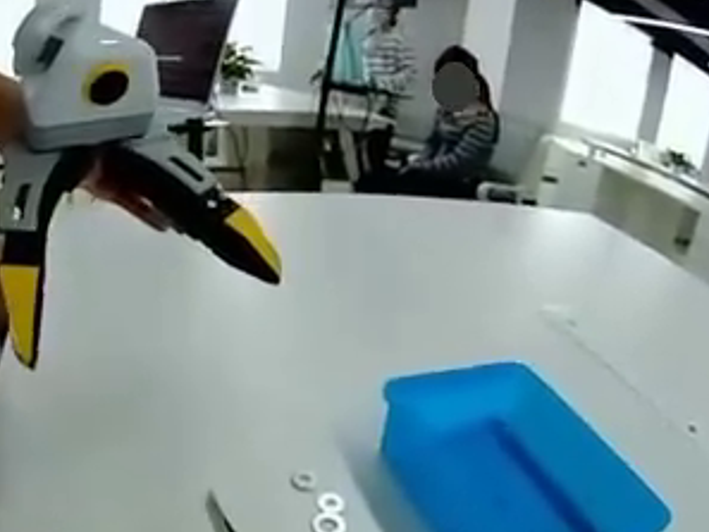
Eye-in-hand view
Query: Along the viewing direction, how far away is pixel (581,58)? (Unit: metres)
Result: About 4.700 metres.
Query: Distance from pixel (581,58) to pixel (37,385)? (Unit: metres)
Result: About 5.643 metres.
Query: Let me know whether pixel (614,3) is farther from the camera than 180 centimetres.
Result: Yes.
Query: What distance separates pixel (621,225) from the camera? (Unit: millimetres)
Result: About 2983 millimetres.
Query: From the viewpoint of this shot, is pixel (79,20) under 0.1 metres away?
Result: No.
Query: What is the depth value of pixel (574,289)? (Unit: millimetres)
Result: About 671 millimetres.
